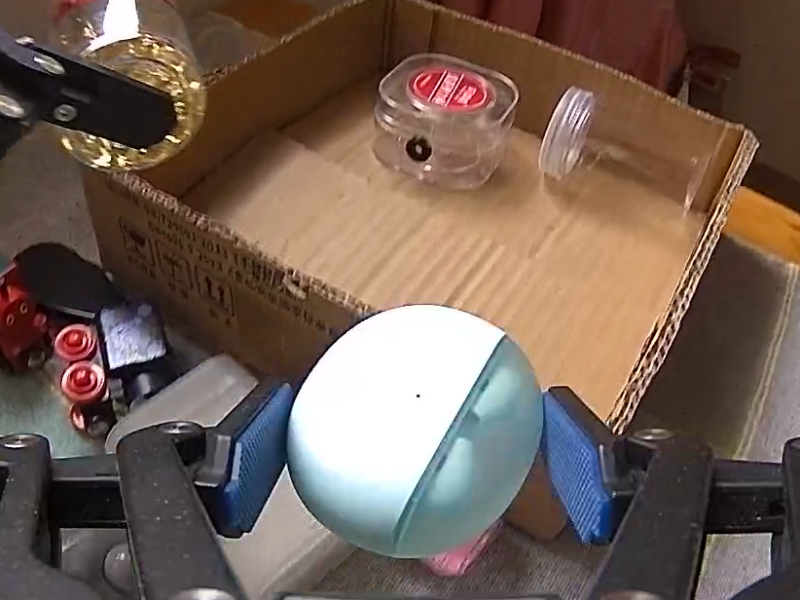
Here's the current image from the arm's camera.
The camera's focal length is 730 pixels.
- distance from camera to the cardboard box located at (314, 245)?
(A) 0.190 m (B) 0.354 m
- B
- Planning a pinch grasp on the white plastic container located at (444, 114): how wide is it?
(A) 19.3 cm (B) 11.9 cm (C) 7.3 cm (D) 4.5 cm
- C
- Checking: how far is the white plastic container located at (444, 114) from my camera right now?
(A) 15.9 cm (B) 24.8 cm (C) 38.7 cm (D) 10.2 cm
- C
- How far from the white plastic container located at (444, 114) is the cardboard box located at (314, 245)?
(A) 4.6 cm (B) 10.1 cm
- B
